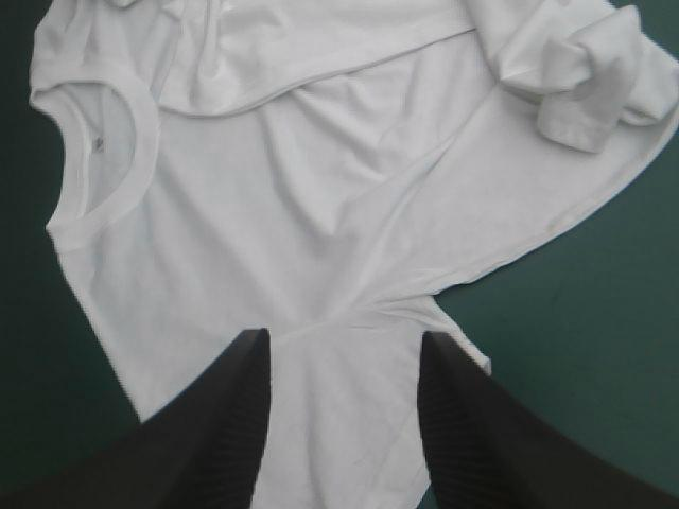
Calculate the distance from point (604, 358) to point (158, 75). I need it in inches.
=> around 16.3 in
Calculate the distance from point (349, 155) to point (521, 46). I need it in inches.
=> around 5.8 in
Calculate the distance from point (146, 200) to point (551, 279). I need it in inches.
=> around 12.7 in
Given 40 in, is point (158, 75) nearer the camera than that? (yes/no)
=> yes
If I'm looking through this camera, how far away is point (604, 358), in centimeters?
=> around 33.5 cm
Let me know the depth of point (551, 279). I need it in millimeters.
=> around 353 mm
